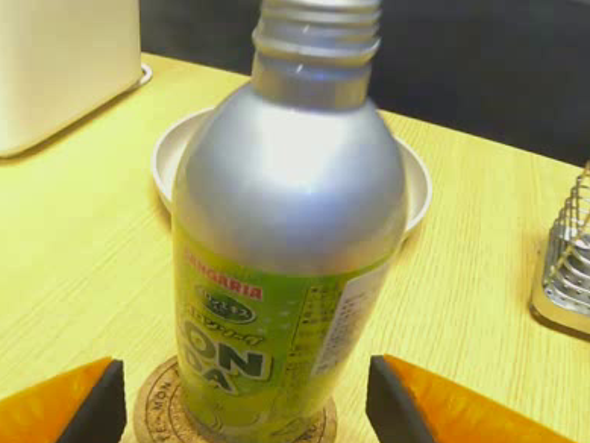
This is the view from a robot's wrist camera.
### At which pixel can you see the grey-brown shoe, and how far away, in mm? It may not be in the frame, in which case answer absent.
absent

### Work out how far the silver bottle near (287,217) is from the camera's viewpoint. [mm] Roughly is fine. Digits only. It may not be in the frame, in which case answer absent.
98

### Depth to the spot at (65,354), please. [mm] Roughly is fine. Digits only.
216

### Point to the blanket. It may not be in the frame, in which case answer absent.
absent

